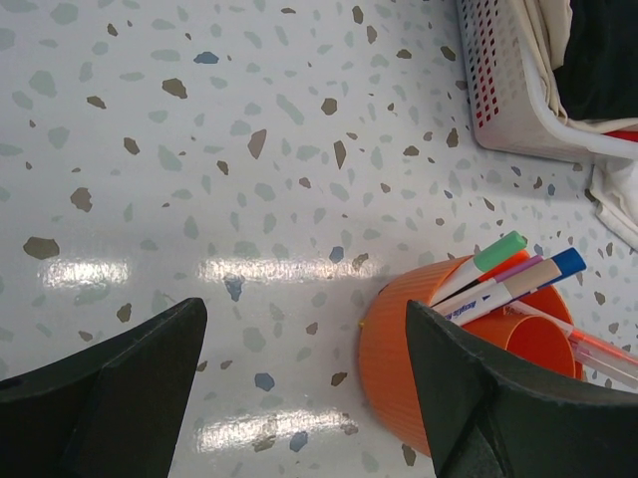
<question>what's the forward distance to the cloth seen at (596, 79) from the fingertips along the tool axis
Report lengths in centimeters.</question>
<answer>20.8 centimeters</answer>
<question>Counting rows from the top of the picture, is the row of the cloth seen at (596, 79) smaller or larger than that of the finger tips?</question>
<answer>smaller</answer>
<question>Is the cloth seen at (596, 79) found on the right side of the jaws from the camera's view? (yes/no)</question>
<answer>yes</answer>
